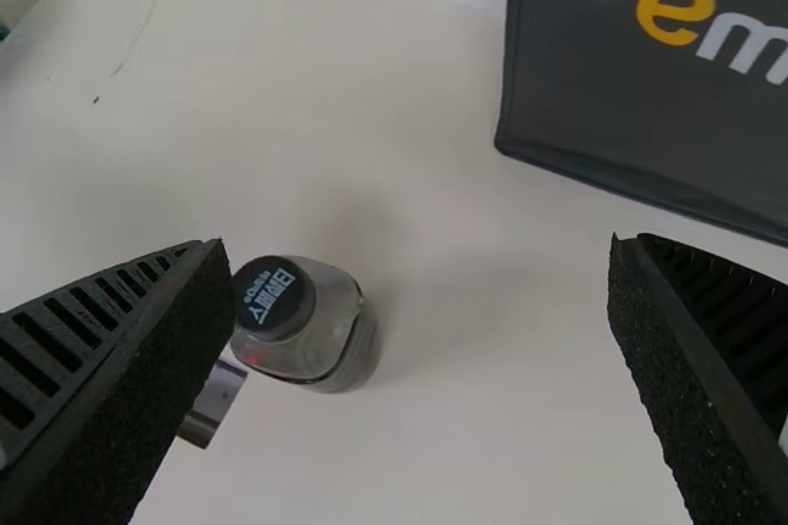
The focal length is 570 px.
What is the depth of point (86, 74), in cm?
51.8
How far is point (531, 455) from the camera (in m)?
0.385
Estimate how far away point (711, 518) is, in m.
0.072
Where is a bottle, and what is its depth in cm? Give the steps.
Pixel: (345, 340)
Edges: (285, 382), (317, 261)
Apparent size = √((317 - 285)² + (382 - 261)²) = 125 px
True size ≈ 6.6 cm
Distance from the camera = focal length × true size / apparent size = 570 × 6.6 / 125 = 30.1 cm
